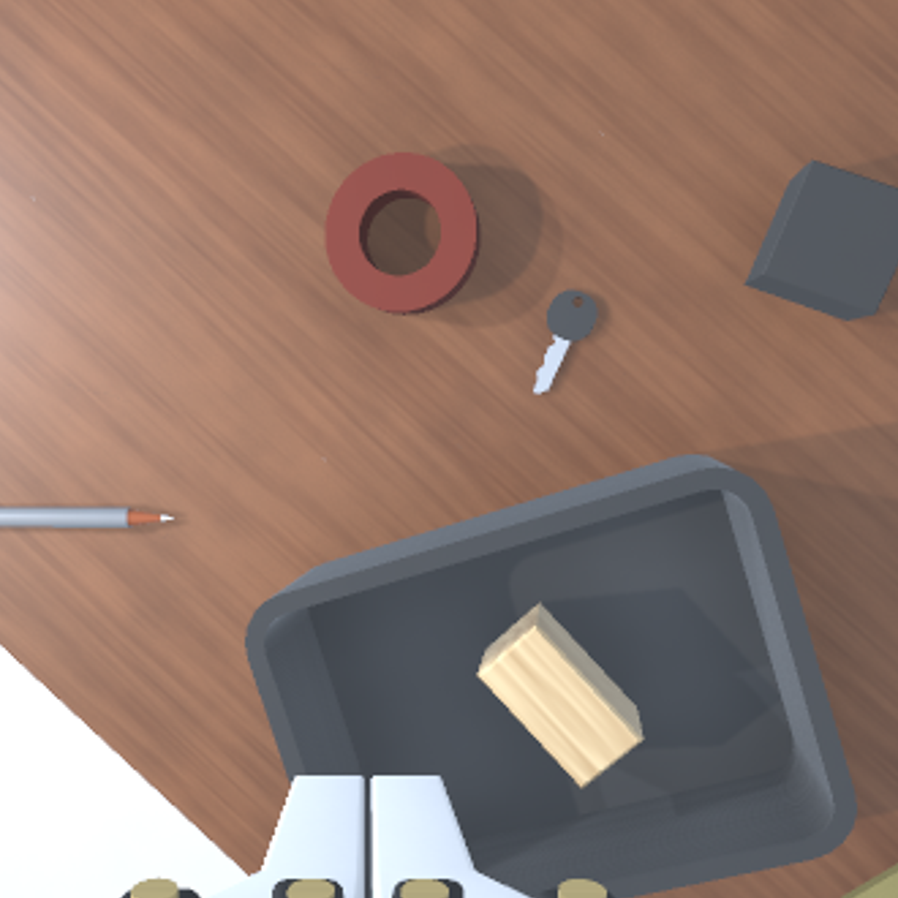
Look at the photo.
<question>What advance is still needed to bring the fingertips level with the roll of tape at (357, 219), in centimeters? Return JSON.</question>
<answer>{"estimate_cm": 30.0}</answer>
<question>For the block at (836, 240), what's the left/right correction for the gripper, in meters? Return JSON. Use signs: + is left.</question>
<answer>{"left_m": -0.159}</answer>
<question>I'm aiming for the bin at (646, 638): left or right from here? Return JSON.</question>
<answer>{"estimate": "right"}</answer>
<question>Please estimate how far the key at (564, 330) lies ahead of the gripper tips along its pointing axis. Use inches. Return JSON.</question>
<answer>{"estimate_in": 11.8}</answer>
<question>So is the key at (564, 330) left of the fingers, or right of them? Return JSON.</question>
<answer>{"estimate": "right"}</answer>
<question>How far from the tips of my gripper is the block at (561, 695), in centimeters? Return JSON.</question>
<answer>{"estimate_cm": 26.9}</answer>
